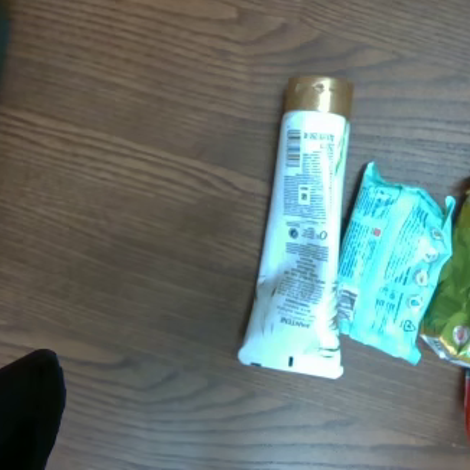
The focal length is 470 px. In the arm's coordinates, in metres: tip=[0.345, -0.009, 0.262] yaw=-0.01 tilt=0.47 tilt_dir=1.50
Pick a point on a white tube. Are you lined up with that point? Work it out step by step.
White tube: pixel (291, 333)
Spot straight below the gripper: (289, 263)
Offset right in the picture ≈ 0.002 m
Offset up in the picture ≈ -0.049 m
Picture right, in the arm's axes = (cos(yaw), sin(yaw)) = (cos(-0.01), sin(-0.01)) = (1.000, -0.010)
Picture up, in the arm's axes = (-sin(yaw), cos(yaw)) = (0.010, 1.000)
Move = offset right × picture right + offset up × picture up = 0.002 × (1.000, -0.010) + (-0.049) × (0.010, 1.000) = (0.002, -0.049) m
Target = tip + move = (0.345, -0.009) + (0.002, -0.049) = (0.347, -0.058) m
Distance to move = √(0.002² + (-0.049)²) = 0.049 m
Lined up (within 0.02 m)? 0.049 ≥ 0.02, so no
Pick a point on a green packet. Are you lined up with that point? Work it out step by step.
Green packet: pixel (397, 248)
Spot straight below the gripper: (289, 263)
Offset right in the picture ≈ 0.078 m
Offset up in the picture ≈ 0.011 m
Picture right, in the arm's axes = (cos(yaw), sin(yaw)) = (cos(-0.01), sin(-0.01)) = (1.000, -0.010)
Picture up, in the arm's axes = (-sin(yaw), cos(yaw)) = (0.010, 1.000)
Move = offset right × picture right + offset up × picture up = 0.078 × (1.000, -0.010) + 0.011 × (0.010, 1.000) = (0.078, 0.010) m
Target = tip + move = (0.345, -0.009) + (0.078, 0.010) = (0.423, 0.001) m
Distance to move = √(0.078² + 0.010²) = 0.079 m
Lined up (within 0.02 m)? 0.079 ≥ 0.02, so no
